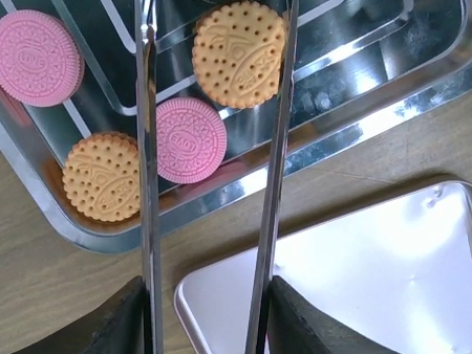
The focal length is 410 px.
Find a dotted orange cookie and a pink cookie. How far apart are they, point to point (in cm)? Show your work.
Dotted orange cookie: at (101, 180), depth ≈ 22.2 cm
Pink cookie: at (190, 128), depth ≈ 21.3 cm
Difference across the image ≈ 5.5 cm
Depth difference = 22.2 - 21.3 = 0.9 cm
Distance = sqrt(difference across the image^2 + depth difference^2) = sqrt(5.5^2 + 0.9^2) = 5.6 cm
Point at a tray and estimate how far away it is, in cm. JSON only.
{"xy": [404, 269], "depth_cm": 24.8}
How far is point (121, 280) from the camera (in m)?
0.259
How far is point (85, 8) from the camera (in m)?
0.200
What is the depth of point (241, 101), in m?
0.203
